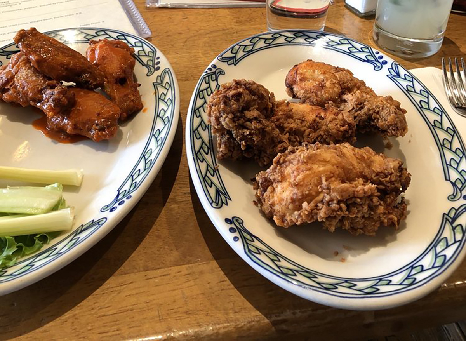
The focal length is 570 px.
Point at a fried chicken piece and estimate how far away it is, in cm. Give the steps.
Pixel: (333, 187)
Endpoints: (254, 185), (404, 190)
Size in pixels = sqrt((404 - 254)^2 + (190 - 185)^2) = 150 px
Real size ≈ 10.5 cm
Distance from the camera = focal length * real size / size in pixels = 570 * 10.5 / 150 = 39.9 cm
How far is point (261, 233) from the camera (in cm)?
40.7
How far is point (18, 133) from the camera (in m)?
0.510
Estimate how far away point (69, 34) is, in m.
0.585
